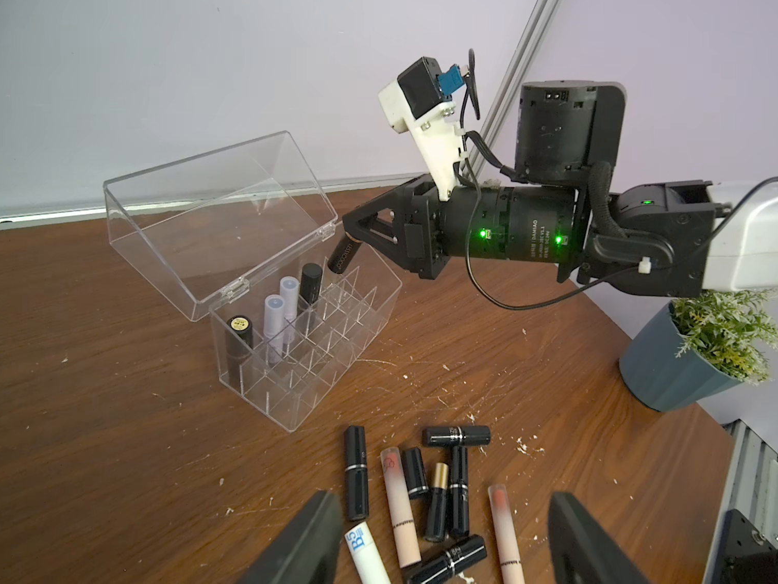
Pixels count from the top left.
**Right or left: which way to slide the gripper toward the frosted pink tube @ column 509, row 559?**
Right.

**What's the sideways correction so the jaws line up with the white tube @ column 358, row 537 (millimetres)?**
Left 66 millimetres.

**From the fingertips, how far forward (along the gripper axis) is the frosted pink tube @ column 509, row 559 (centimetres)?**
12.0 centimetres.

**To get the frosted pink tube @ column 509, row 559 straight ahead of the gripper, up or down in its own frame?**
Down.

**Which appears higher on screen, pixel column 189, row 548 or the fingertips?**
The fingertips.

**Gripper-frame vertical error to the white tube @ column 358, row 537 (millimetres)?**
Down 198 millimetres.

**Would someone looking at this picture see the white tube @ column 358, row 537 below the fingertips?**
Yes.

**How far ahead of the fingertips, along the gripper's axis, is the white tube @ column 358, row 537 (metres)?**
0.109 metres.

